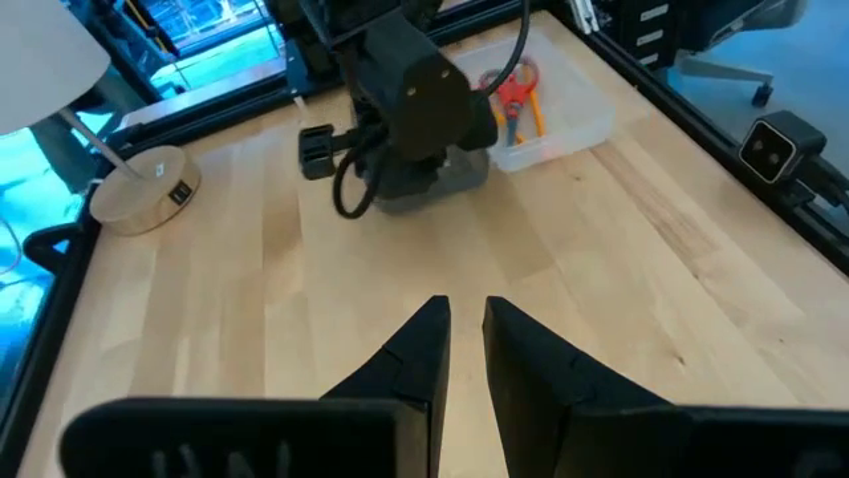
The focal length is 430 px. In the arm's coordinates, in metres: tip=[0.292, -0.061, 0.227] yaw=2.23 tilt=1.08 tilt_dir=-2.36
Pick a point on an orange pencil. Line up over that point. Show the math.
Orange pencil: pixel (537, 117)
Going straight down, the gripper lands: below the image
Offset right in the image ≈ 0.074 m
Offset up in the image ≈ 0.388 m
Image right, in the arm's axes = (cos(yaw), sin(yaw)) = (cos(2.23), sin(2.23)) = (-0.612, 0.790)
Image up, in the arm's axes = (-sin(yaw), cos(yaw)) = (-0.790, -0.612)
Move = offset right × image right + offset up × image up = 0.074 × (-0.612, 0.790) + 0.388 × (-0.790, -0.612) = (-0.352, -0.179) m
New position = tip + move = (0.292, -0.061) + (-0.352, -0.179) = (-0.060, -0.240) m
Distance to move = √((-0.352)² + (-0.179)²) = 0.395 m
Lined up before the move (within 0.02 m)? 0.395 ≥ 0.02, so no
